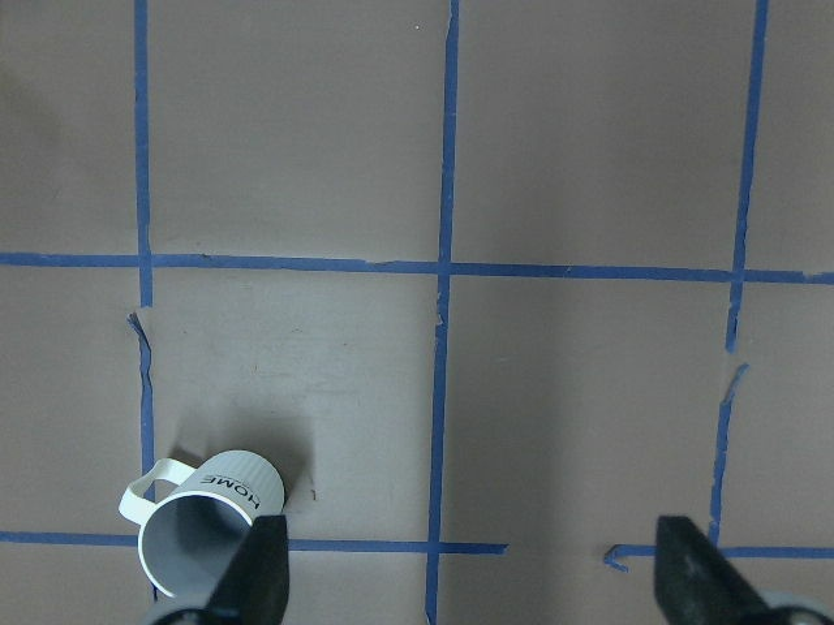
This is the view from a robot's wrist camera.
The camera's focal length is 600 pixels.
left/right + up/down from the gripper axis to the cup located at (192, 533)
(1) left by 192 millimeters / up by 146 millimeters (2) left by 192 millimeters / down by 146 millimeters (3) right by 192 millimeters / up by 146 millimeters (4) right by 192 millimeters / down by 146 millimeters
2
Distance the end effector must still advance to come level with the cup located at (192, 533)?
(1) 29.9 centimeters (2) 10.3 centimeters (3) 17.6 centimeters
1
